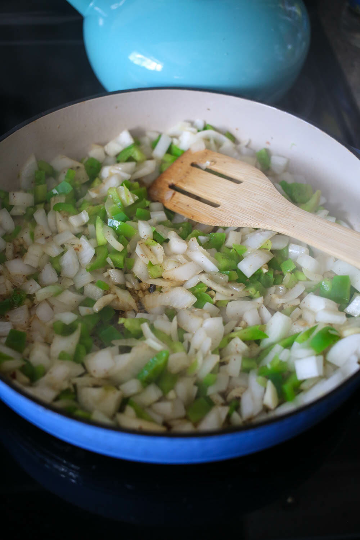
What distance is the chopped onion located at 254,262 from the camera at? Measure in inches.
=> About 18.8in
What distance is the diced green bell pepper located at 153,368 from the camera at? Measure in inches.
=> About 15.9in
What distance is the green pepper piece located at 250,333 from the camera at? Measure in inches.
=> About 17.2in
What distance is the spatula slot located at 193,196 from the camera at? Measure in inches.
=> About 21.3in
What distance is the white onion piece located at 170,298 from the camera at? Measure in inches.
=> About 18.1in
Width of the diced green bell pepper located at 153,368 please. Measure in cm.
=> About 1.1cm
